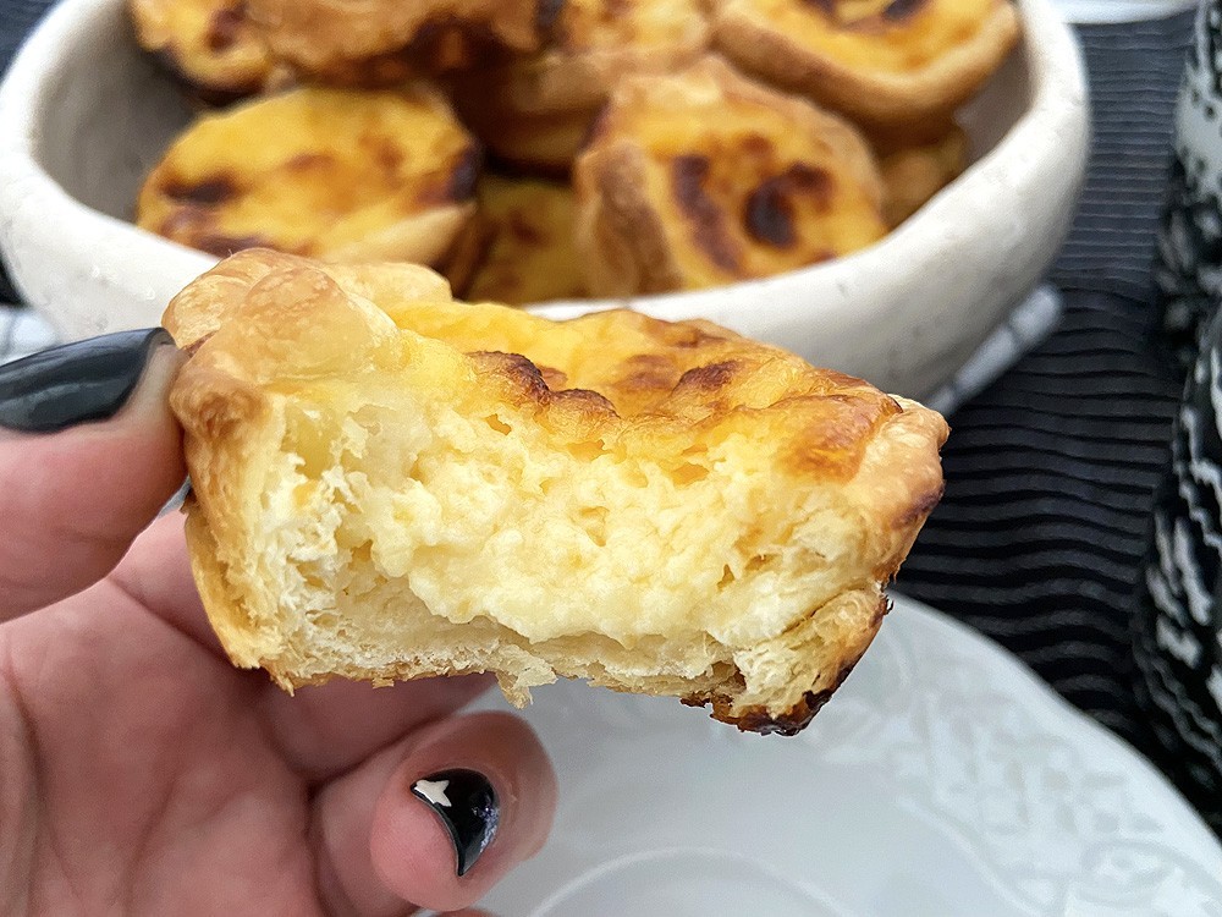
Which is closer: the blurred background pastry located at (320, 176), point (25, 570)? Point (25, 570) is closest.
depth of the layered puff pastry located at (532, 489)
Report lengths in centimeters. Its depth is about 19.6 cm.
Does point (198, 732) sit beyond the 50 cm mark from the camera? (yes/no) no
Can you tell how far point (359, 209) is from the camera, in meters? I'd say 0.291 m.
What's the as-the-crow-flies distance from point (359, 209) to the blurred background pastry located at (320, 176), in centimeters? Approximately 1.1 cm.
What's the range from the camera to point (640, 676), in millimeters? Roughly 198 mm from the viewpoint.
